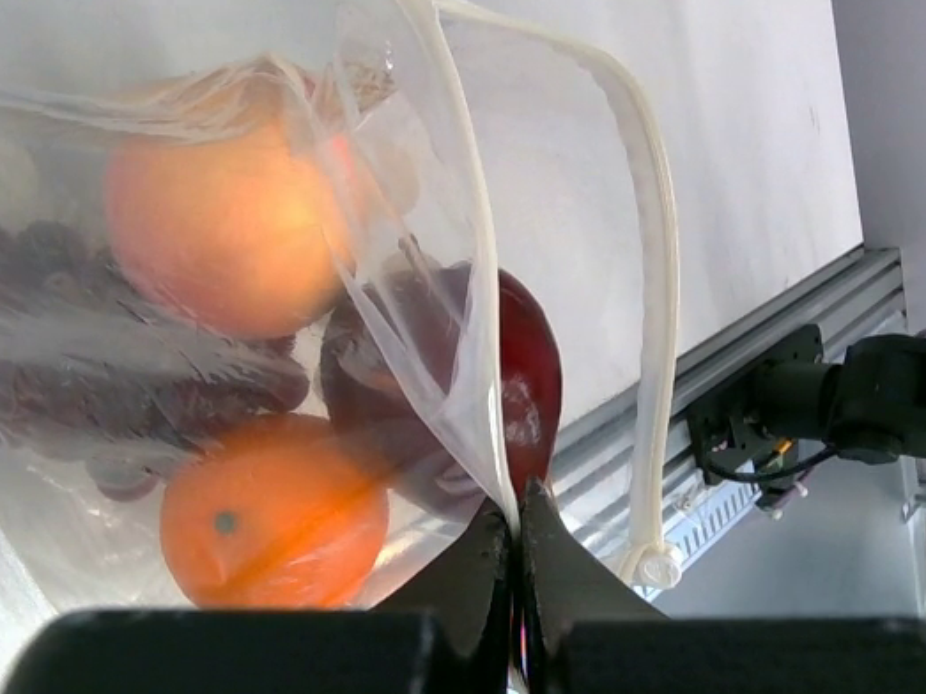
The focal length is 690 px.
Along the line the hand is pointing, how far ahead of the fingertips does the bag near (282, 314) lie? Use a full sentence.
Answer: The axial distance from the jaws to the bag near (282, 314) is 7.8cm.
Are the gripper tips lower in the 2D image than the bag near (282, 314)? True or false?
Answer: True.
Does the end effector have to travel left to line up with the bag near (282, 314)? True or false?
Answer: true
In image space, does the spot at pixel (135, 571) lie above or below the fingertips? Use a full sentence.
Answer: The spot at pixel (135, 571) appears below the fingertips in the picture.
